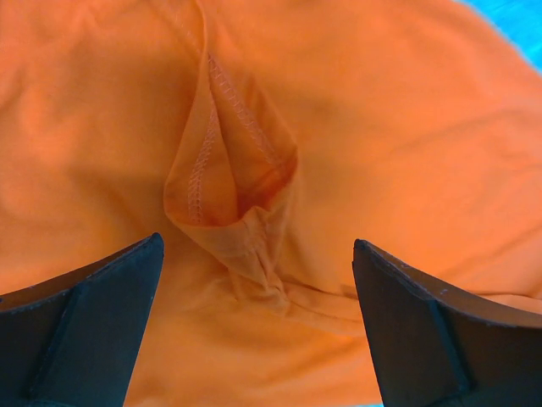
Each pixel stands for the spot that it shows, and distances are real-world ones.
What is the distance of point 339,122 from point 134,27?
12.1 cm

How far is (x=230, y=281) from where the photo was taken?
0.672ft

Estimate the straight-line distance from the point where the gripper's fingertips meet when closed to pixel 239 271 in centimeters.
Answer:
5.5

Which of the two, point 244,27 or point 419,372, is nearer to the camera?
point 419,372

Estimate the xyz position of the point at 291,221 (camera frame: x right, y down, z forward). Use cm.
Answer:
(1.4, 1.0, 21.1)

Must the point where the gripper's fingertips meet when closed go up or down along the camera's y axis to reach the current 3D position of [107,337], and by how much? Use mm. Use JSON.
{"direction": "down", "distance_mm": 22}

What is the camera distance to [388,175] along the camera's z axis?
232 millimetres

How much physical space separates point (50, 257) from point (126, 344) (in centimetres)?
7.7

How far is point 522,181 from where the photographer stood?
300 mm

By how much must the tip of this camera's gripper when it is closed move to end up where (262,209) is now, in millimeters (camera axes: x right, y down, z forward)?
(1, -15, 46)

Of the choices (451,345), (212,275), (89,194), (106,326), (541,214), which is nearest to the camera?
(451,345)

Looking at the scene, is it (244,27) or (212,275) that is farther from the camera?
(212,275)

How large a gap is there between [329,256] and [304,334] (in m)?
0.06

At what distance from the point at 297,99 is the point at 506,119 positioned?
0.19 meters

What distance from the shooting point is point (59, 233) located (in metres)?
0.16

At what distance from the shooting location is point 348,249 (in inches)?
9.37

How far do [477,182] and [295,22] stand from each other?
0.20 meters

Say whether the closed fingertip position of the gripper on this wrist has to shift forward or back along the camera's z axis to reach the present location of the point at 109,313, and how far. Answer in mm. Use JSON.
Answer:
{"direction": "back", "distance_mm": 48}

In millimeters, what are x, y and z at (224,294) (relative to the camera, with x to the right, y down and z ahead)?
(-28, 55, 206)

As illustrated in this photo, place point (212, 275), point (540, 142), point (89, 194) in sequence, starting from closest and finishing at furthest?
point (89, 194) → point (212, 275) → point (540, 142)

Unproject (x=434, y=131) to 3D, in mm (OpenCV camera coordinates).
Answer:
(119, -53, 238)

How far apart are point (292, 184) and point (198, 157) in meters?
0.06

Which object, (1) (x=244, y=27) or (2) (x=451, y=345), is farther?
(1) (x=244, y=27)

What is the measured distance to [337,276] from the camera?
9.51 inches

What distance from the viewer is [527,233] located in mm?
332

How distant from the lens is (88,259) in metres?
0.17

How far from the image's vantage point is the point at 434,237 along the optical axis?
274mm
